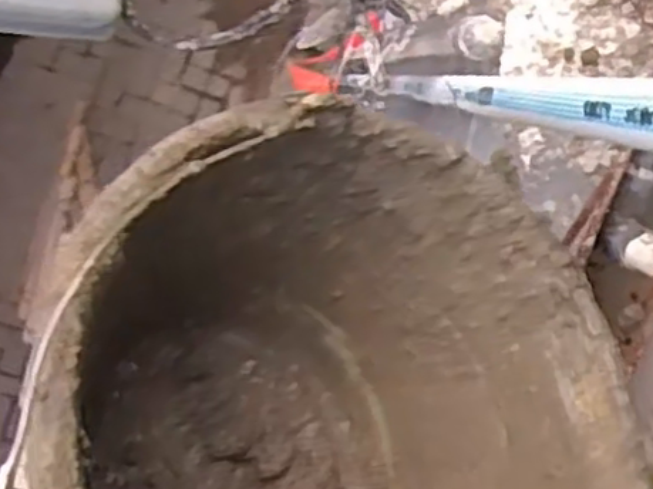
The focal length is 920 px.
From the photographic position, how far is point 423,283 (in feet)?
1.503

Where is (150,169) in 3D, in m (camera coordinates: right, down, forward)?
(-0.062, -0.027, 0.327)

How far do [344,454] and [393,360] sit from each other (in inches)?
2.31

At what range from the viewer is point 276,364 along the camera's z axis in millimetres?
497

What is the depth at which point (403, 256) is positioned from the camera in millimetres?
451

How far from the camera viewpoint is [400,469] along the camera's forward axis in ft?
1.596

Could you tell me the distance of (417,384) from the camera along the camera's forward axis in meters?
0.479

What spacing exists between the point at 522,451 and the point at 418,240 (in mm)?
109

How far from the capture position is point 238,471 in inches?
18.26

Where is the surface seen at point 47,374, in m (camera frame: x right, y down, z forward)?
(-0.084, 0.039, 0.284)

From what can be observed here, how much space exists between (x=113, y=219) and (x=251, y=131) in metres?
0.070

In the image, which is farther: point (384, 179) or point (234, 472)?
point (234, 472)

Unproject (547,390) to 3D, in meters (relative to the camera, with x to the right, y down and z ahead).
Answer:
(0.103, 0.067, 0.433)

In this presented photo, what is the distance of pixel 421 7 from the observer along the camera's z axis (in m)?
0.706

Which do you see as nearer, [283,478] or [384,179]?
[384,179]

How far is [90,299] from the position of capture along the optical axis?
0.296 meters

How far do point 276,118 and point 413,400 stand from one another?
0.190m

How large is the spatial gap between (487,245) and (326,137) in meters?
0.104

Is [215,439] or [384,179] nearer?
[384,179]

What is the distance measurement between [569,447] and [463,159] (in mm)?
138

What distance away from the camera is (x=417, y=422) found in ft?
1.579
